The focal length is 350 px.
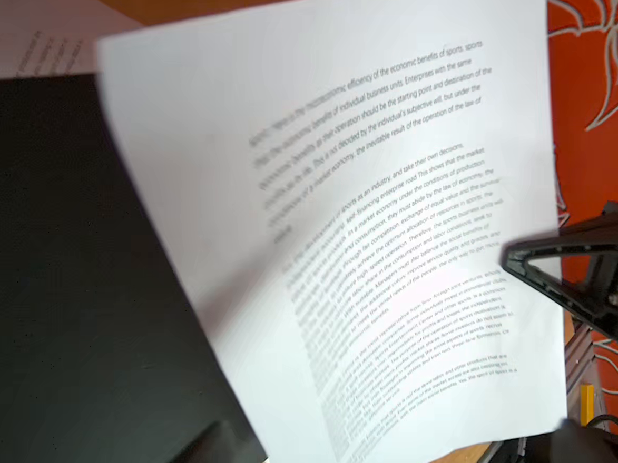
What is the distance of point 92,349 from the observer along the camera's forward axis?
27.5 cm

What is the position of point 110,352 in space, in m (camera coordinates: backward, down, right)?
(-0.279, 0.077, -0.130)

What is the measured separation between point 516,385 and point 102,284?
11.79 inches

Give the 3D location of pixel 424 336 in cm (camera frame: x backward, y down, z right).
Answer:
(-23.4, 6.8, 8.1)

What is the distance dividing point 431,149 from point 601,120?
0.583 m

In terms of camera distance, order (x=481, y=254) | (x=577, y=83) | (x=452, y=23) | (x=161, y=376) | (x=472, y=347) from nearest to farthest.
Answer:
(x=452, y=23), (x=481, y=254), (x=472, y=347), (x=161, y=376), (x=577, y=83)

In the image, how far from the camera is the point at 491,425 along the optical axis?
26.2cm

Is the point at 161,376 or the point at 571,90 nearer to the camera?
the point at 161,376

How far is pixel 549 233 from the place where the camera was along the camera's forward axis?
195mm

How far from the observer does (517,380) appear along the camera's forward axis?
0.230 metres

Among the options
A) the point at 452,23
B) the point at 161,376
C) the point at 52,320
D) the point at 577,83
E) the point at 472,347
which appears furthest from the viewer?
the point at 577,83

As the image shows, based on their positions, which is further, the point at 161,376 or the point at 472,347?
the point at 161,376

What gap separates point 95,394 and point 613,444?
54.5cm

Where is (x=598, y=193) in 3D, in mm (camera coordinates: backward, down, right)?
(-568, -69, 546)

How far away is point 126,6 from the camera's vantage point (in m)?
0.302

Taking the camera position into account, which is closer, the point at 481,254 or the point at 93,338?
the point at 481,254

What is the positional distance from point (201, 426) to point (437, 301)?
20.5 cm

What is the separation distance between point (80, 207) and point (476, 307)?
27.3 centimetres

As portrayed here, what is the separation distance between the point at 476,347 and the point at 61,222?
28.8 cm

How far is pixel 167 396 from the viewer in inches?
11.46

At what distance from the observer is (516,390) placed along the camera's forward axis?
0.234m

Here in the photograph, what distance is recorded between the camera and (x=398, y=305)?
22.5cm

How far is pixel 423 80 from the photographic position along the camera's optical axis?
0.578ft
